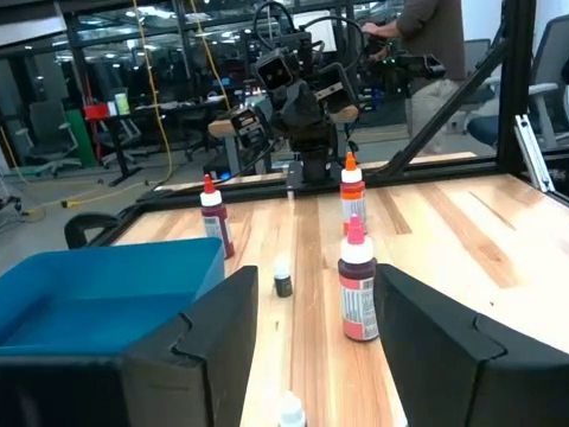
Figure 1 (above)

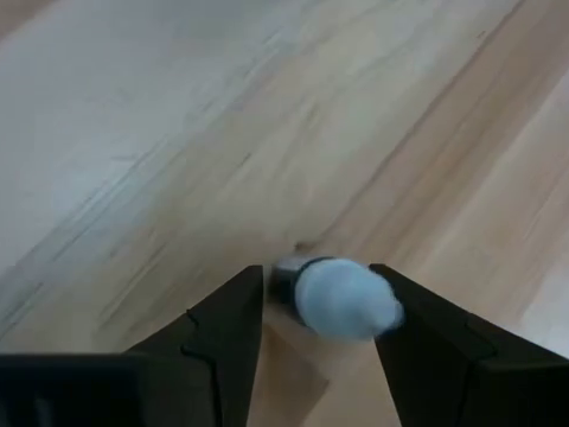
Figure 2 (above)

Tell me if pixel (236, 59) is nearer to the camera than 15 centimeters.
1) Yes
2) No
1)
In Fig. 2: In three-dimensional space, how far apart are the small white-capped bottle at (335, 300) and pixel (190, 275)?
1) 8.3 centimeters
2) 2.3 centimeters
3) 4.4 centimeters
3)
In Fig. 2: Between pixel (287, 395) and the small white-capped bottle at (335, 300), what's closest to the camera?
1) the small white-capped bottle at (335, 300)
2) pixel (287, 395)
1)
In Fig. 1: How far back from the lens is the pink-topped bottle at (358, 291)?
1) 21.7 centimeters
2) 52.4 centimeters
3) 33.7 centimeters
3)
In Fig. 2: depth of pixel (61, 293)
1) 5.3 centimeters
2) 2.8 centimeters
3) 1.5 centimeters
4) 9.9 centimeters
4)
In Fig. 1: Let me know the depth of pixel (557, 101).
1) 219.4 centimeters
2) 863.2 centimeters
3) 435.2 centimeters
1)
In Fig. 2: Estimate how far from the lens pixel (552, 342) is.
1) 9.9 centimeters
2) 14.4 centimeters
2)
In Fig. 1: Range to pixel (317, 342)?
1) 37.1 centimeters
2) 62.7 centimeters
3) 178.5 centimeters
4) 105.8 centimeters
1)
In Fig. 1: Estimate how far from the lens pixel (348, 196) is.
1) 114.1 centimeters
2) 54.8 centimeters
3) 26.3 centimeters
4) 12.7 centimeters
2)
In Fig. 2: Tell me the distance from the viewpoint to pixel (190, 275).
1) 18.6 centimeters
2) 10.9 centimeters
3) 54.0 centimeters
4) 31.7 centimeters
2)
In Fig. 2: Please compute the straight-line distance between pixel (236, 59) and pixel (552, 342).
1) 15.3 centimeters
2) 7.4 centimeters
1)
